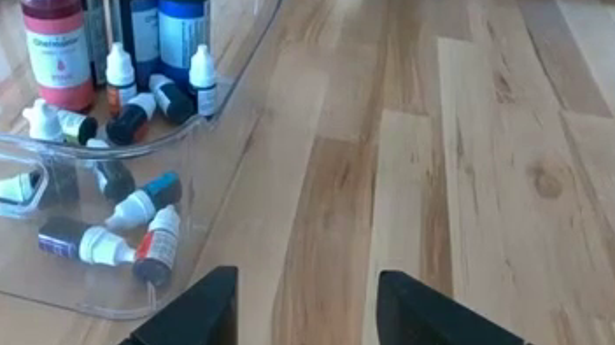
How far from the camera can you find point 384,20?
56.3cm

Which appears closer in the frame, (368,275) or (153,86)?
(368,275)

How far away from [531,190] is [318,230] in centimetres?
14.7

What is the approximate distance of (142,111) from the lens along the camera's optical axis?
364 millimetres

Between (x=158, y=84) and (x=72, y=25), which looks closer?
(x=72, y=25)

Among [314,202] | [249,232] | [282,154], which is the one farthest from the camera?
[282,154]

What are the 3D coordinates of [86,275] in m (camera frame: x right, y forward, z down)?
(-0.110, 0.273, 0.052)

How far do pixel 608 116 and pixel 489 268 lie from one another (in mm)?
223

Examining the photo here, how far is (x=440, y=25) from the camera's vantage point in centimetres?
56.4

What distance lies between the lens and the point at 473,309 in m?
0.288

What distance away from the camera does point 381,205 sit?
343mm

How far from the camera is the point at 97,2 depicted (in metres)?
0.366

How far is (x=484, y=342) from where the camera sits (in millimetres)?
76

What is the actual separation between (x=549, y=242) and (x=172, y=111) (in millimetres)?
246

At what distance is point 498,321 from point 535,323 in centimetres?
1.9

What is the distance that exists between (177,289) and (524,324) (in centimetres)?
17.2

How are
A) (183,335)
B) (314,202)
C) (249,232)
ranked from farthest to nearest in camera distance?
(314,202) > (249,232) > (183,335)

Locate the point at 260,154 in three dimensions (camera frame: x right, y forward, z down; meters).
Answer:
(-0.031, 0.368, -0.011)

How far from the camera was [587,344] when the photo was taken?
0.278m

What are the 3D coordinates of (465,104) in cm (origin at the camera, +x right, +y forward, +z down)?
(12.1, 45.0, -5.2)

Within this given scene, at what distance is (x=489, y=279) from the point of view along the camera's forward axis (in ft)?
0.999

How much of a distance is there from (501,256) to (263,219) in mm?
134

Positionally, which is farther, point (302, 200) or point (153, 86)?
point (153, 86)
